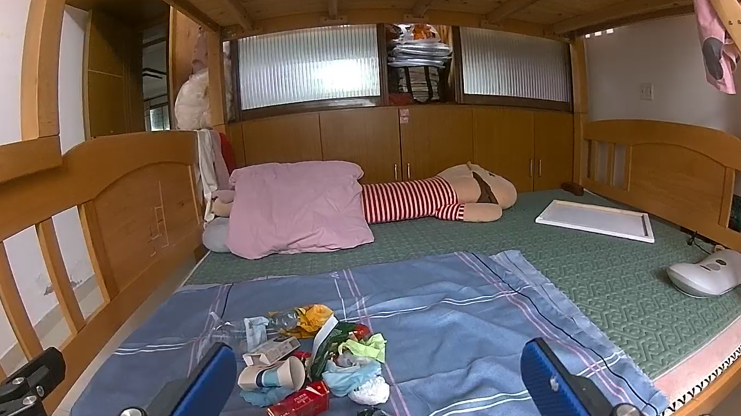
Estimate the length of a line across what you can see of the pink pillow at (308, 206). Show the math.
Actual span ≈ 47.2 cm
Edges: (230, 214), (361, 201)
Apparent span = √((361 − 230)² + (214 − 201)²) = 132 px
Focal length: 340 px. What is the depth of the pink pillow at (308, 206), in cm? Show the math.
Distance = focal length × actual span ÷ apparent span = 340 × 47.2 ÷ 132 = 121.6 cm
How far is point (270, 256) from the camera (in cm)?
107.8
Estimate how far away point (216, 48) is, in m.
1.262
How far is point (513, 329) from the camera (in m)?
0.614
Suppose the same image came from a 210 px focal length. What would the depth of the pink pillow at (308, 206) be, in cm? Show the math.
Distance = focal length × actual span ÷ apparent span = 210 × 47.2 ÷ 132 = 75.1 cm
